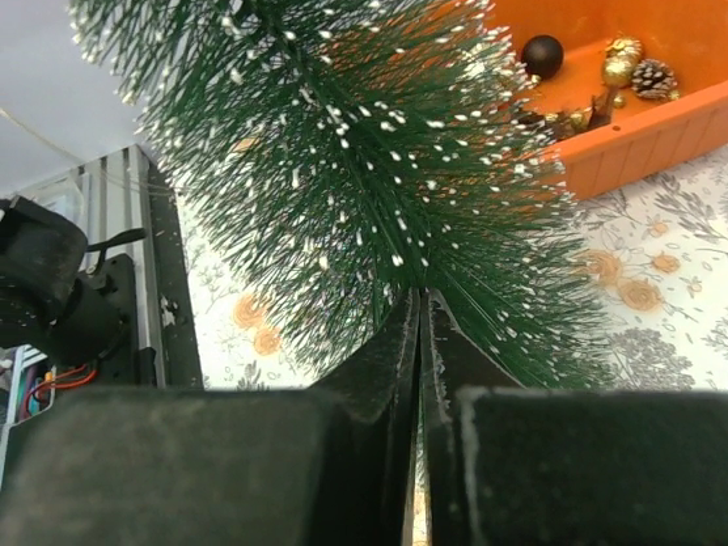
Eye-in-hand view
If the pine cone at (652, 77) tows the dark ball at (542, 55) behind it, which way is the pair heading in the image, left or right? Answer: right
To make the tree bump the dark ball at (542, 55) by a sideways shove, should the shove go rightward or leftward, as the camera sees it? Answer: rightward
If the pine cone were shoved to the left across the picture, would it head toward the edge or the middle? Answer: the middle
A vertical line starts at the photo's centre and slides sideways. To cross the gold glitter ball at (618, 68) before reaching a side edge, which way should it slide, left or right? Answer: right
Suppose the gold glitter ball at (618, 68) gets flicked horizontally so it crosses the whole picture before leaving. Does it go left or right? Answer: left
